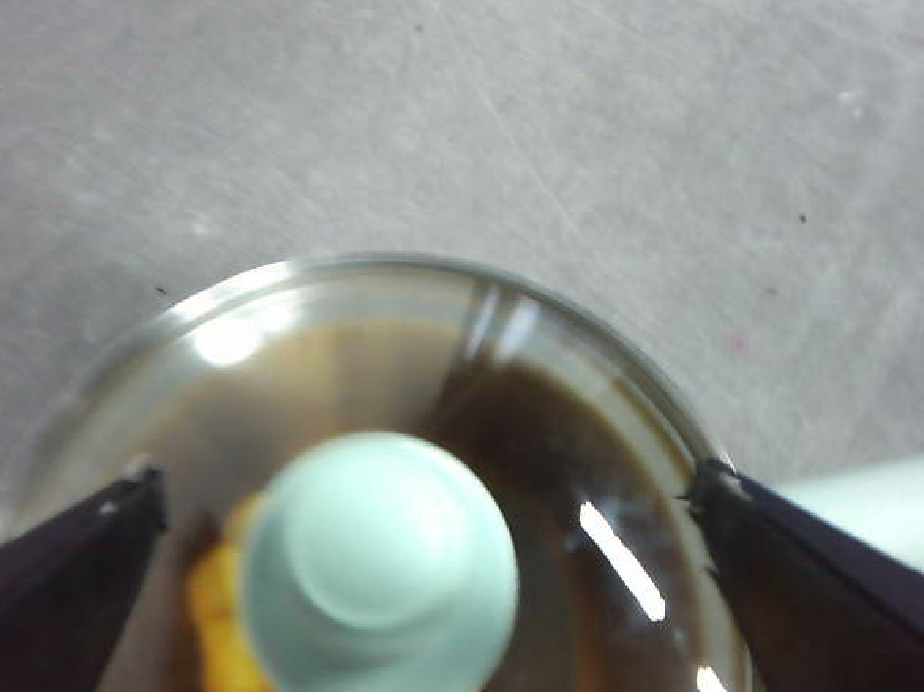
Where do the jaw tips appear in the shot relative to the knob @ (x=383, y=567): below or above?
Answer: Above.
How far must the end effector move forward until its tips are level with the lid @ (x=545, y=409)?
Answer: 4.1cm.
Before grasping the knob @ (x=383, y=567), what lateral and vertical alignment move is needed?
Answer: 0.8cm to the left; 0.1cm down.
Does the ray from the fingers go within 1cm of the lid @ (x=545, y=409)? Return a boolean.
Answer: False
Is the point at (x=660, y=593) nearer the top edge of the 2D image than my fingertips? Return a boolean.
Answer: False.
